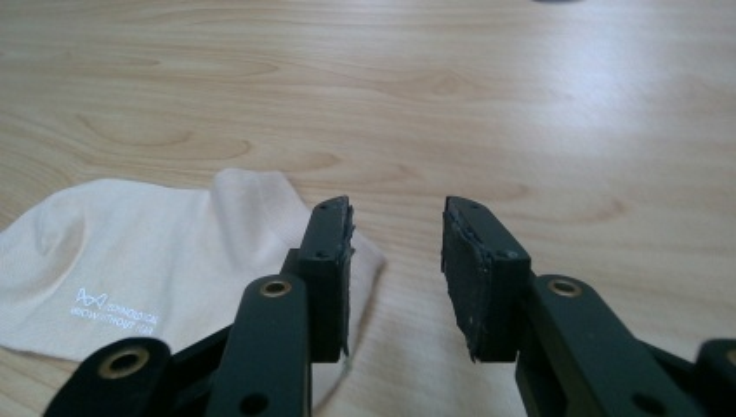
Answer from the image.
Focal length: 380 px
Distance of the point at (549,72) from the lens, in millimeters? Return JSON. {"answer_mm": 186}
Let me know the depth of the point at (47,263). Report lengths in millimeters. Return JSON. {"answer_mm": 176}
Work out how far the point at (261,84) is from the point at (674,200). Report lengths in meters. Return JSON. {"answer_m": 0.209}
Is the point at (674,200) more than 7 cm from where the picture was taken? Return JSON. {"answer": true}
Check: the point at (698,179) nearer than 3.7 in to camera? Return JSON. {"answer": false}
